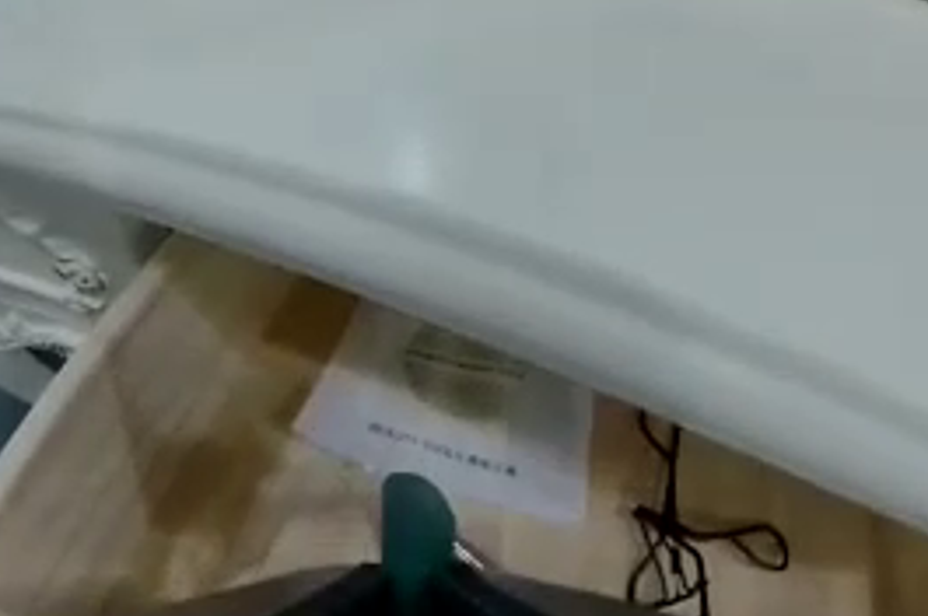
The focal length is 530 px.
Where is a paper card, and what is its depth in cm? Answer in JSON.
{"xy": [460, 414], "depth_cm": 20.1}
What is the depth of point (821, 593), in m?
0.161
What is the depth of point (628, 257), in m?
0.086
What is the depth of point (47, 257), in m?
0.198
